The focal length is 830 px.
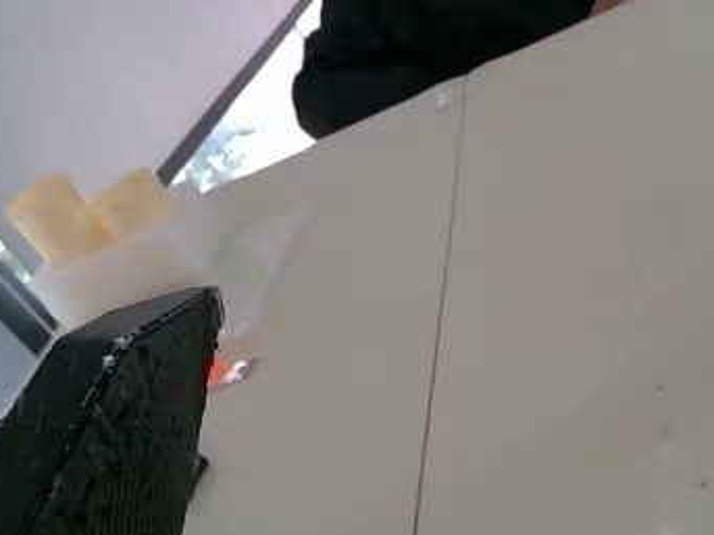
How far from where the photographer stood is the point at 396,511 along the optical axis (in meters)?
0.33

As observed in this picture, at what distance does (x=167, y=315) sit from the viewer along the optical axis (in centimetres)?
8.7

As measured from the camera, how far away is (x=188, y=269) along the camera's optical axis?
0.63 metres

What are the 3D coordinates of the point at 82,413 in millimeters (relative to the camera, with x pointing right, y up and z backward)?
(-22, -12, -68)

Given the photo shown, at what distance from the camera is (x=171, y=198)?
645 millimetres

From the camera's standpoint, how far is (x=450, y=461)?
341 mm

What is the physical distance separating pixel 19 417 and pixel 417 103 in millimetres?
688

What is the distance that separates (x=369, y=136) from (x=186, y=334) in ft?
2.12

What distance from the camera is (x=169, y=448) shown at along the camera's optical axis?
0.281 ft

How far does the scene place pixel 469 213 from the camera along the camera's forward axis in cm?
50.4

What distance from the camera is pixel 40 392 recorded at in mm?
71

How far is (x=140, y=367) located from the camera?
7.8 centimetres

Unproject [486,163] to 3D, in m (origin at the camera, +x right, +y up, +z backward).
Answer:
(0.088, 0.071, -0.554)

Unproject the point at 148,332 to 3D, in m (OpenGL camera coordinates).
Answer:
(-0.020, -0.006, -0.081)
